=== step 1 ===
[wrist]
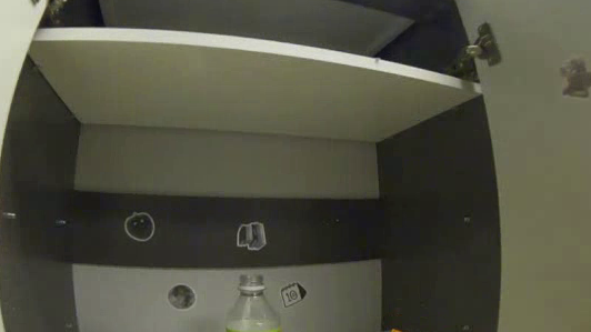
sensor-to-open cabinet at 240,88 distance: 39.0 cm
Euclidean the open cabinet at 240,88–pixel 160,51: 11.4 cm
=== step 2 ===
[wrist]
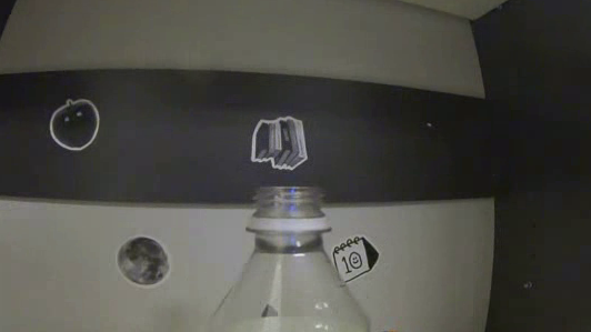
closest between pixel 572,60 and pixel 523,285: pixel 572,60
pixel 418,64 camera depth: 31.7 cm
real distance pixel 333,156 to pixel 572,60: 23.5 cm
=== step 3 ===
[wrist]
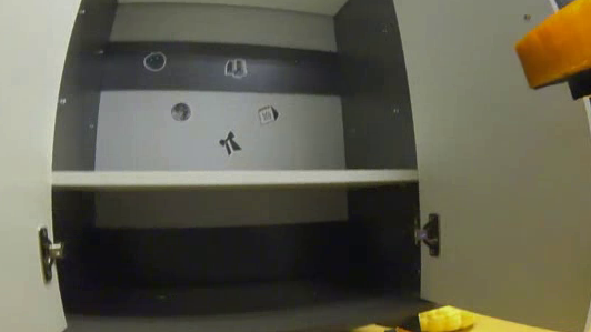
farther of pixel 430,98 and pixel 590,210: pixel 430,98
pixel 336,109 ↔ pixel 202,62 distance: 30.3 cm
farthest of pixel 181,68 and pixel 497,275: pixel 181,68
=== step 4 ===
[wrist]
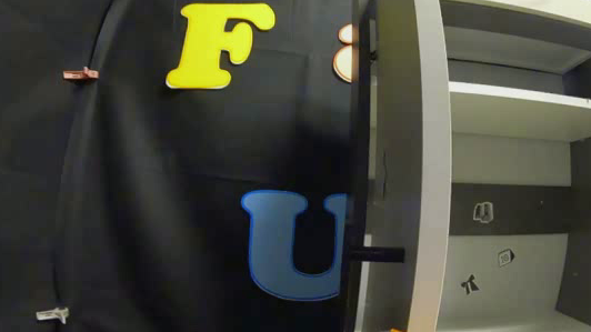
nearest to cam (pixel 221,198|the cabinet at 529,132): the cabinet at 529,132
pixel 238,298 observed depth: 83.3 cm
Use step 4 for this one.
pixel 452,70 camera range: 69.9 cm
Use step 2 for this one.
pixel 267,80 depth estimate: 27.7 cm
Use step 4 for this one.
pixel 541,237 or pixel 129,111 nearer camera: pixel 541,237
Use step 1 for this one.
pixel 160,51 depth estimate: 29.7 cm
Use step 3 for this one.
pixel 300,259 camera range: 67.6 cm
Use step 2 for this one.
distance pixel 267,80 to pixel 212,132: 6.5 cm
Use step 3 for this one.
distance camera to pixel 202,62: 67.8 cm
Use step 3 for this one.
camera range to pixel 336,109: 75.5 cm
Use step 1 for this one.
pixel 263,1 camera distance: 45.1 cm
